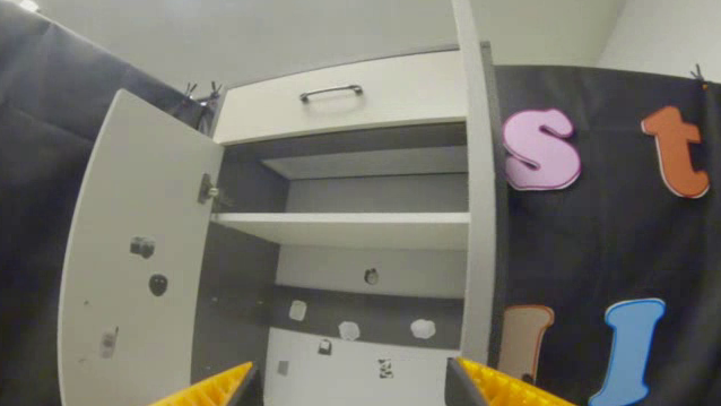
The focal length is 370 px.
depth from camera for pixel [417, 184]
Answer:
779 mm
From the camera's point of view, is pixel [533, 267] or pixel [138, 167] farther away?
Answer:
pixel [533, 267]
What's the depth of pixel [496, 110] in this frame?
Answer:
480 mm
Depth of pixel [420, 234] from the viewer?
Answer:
575 mm
